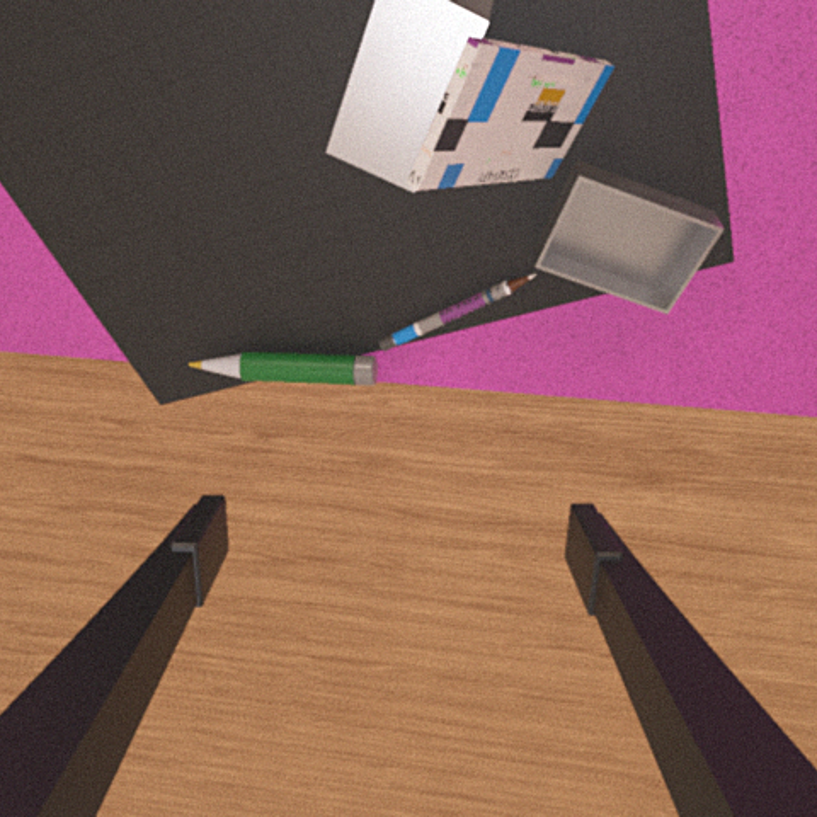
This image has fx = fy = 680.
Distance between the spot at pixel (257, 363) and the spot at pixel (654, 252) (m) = 0.242
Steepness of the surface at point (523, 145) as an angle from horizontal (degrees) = 55
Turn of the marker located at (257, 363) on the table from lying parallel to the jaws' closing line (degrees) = 4
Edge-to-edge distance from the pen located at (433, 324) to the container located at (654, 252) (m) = 0.012
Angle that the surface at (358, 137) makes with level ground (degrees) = 0
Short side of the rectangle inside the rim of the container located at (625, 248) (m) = 0.047
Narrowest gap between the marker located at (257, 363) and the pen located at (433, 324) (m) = 0.008
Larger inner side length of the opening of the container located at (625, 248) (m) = 0.072
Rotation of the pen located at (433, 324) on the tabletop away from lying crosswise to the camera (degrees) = 32
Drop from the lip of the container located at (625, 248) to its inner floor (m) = 0.022
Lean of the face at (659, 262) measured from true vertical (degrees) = 90
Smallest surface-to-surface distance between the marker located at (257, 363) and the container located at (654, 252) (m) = 0.118
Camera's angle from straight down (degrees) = 39
